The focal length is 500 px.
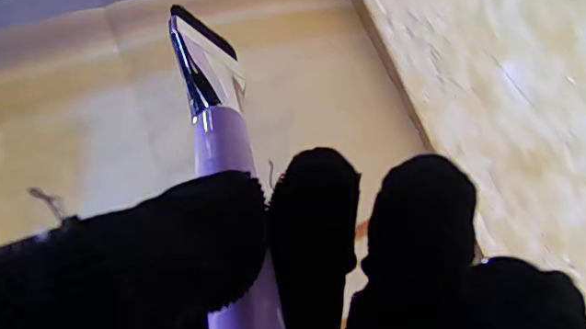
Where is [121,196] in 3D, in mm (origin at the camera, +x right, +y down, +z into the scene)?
(-162, 30, 459)

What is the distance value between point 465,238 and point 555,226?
0.882ft

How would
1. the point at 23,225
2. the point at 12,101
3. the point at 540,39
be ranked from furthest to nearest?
1. the point at 12,101
2. the point at 23,225
3. the point at 540,39

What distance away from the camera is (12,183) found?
1.484 feet

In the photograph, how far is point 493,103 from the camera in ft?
1.216

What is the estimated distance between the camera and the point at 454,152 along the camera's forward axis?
0.458 metres

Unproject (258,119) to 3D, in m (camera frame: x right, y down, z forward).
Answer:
(-0.036, -0.043, 0.516)

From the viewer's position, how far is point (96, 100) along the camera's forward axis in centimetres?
49.9

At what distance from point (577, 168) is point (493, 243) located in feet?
0.499

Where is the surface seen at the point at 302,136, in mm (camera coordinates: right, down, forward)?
(7, -26, 514)

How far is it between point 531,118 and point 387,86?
23.5cm

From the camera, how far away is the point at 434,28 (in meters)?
0.424

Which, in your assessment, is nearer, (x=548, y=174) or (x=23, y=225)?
(x=548, y=174)

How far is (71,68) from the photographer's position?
1.680 feet

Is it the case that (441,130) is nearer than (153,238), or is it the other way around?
(153,238)

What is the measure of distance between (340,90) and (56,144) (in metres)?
0.293

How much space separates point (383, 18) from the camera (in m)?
0.530

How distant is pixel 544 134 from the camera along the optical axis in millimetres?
324

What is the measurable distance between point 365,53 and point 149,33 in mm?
232

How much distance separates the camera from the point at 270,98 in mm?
529

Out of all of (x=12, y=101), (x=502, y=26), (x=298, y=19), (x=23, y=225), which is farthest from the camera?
(x=298, y=19)

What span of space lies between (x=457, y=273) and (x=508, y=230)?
0.327m

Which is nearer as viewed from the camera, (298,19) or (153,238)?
(153,238)
